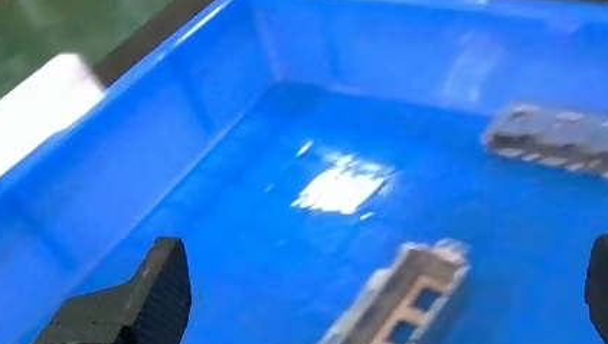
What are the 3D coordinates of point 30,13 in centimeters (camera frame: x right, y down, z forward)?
(-189.8, -109.9, 462.7)

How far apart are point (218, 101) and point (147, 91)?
57 mm

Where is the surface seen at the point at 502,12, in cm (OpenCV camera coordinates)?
(10.1, -8.1, 32.0)

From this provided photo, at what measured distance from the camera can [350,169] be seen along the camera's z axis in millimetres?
371

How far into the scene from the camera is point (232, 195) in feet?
1.259

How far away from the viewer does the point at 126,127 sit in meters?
0.370

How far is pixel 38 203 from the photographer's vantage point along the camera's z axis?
340mm

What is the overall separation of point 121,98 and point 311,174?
0.379ft

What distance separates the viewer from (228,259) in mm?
346

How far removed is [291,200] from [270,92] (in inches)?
4.45

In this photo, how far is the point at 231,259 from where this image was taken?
0.345 meters

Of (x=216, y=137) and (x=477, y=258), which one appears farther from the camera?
(x=216, y=137)

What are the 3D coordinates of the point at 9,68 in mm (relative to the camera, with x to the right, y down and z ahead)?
(-1820, -635, 4090)

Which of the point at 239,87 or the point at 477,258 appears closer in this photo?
the point at 477,258

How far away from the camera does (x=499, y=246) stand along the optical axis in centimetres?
30.2

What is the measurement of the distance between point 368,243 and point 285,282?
4.7 cm

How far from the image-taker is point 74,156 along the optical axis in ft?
1.149

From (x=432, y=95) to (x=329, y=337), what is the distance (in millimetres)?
180

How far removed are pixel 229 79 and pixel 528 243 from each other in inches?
8.76

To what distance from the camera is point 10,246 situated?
33.3 cm
